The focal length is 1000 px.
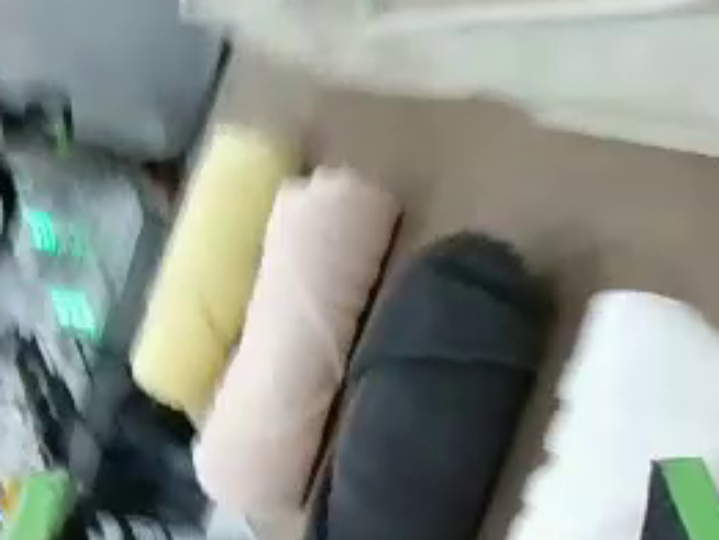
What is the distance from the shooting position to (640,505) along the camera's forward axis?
0.294 m

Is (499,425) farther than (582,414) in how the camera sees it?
Yes

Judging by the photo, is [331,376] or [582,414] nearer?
[582,414]

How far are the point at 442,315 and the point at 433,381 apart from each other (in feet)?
0.096

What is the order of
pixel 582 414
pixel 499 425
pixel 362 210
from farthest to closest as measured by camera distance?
pixel 362 210 > pixel 499 425 > pixel 582 414

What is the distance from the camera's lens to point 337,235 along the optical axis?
0.585 m

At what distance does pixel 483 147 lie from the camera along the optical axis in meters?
0.573

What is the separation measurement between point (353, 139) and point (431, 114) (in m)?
0.110

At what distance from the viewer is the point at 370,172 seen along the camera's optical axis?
70.0 cm

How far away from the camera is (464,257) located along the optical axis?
1.454ft

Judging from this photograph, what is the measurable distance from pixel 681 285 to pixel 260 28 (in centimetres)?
36.6

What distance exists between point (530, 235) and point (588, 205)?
0.146 feet

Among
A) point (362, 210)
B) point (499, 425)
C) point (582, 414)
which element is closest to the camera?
point (582, 414)

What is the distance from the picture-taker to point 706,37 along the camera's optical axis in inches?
10.25

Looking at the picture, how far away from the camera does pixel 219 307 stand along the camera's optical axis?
0.764 metres

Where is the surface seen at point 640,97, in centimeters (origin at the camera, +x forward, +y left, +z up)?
(34.8, -10.2, 6.2)

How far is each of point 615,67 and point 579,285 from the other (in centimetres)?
15.1

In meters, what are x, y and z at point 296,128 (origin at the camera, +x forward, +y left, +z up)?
(0.862, 0.055, 0.123)

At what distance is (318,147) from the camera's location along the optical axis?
0.799 m

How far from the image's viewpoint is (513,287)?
1.428 ft

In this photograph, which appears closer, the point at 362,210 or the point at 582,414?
the point at 582,414

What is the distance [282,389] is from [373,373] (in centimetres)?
15.3

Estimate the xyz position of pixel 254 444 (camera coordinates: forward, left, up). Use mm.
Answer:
(597, 63, -106)
